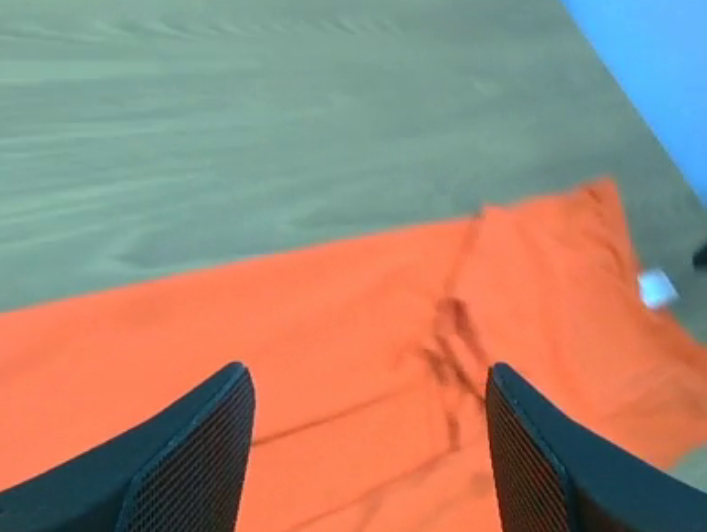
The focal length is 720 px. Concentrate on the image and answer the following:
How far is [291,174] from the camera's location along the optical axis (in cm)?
47.9

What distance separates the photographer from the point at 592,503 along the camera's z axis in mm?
75

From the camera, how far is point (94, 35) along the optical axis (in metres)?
0.471

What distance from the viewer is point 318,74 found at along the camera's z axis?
1.788 feet

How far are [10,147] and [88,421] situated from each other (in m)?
0.164

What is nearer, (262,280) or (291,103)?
(262,280)

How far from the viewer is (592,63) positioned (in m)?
0.740

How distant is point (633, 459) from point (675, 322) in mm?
511

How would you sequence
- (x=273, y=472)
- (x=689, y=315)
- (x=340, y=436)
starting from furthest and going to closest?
(x=689, y=315) → (x=340, y=436) → (x=273, y=472)

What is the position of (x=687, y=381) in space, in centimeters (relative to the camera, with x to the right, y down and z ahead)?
(24.7, 8.5, 50.9)

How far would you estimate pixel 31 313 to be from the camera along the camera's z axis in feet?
1.160

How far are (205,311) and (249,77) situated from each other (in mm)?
196

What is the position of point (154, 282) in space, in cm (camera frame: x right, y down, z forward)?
(-10.6, 0.9, 38.9)

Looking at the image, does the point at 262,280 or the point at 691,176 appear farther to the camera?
the point at 691,176

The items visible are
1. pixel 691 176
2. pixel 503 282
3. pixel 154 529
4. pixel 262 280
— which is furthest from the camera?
pixel 691 176

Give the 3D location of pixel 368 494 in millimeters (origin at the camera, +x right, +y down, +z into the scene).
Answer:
(8, 121, 373)

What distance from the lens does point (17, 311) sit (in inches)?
13.83

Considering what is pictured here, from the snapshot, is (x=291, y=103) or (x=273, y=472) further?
(x=291, y=103)

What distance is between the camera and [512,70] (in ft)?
2.185

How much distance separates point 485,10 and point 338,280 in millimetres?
392

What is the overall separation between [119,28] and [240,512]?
12.73 inches

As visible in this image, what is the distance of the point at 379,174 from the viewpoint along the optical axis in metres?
0.514

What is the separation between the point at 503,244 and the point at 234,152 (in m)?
0.199
